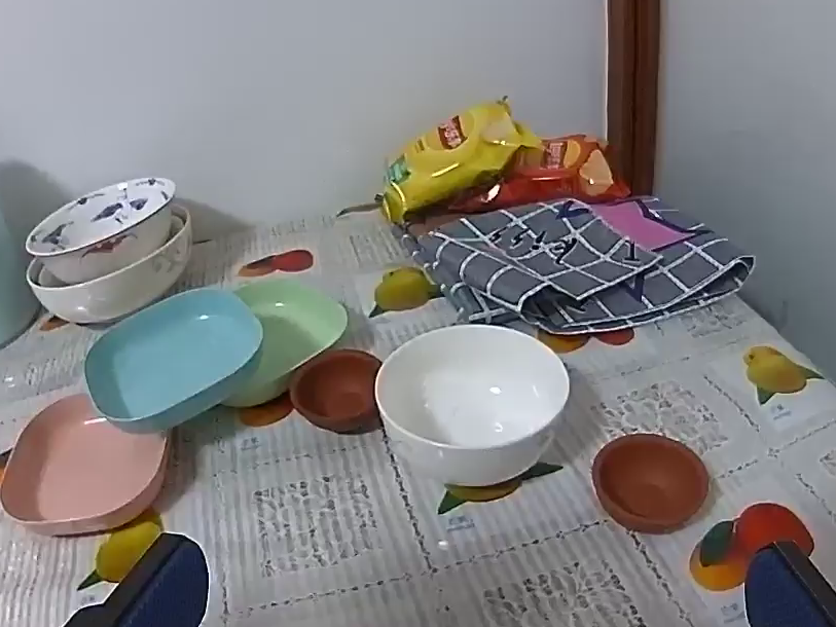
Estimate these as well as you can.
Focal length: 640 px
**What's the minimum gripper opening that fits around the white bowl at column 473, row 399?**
11.7cm

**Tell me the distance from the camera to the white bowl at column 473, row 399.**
44.2cm

